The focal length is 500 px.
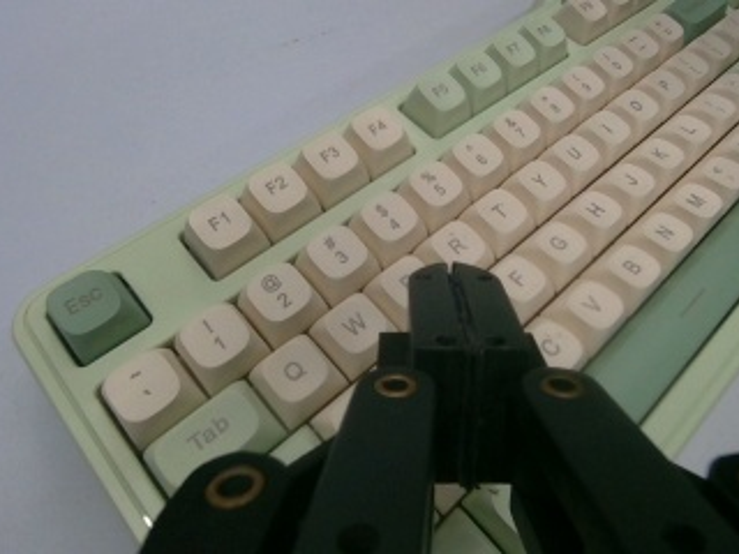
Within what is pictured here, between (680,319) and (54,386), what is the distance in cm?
16.1

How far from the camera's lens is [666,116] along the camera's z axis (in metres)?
0.178

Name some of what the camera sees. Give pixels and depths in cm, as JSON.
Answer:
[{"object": "Esc key", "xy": [91, 310], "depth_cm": 12.4}, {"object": "green space bar", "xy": [693, 303], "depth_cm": 13.3}]

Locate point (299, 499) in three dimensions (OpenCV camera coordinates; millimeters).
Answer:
(-8, 27, 61)

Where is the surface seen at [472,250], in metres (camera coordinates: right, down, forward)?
(0.029, -0.008, 0.142)

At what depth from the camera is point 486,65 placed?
176mm

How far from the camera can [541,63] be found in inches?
7.36

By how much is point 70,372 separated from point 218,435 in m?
0.042

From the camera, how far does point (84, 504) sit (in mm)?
136

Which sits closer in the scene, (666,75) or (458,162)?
(458,162)

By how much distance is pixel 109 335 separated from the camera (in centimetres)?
12.6

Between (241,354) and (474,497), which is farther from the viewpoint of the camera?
(241,354)

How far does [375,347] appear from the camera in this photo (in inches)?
5.01

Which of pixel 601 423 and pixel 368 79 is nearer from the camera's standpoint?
pixel 601 423

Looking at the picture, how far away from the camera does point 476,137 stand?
0.160m

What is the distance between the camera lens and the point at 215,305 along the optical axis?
0.127 m

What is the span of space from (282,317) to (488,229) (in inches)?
2.52

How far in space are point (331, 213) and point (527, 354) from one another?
9.2 centimetres
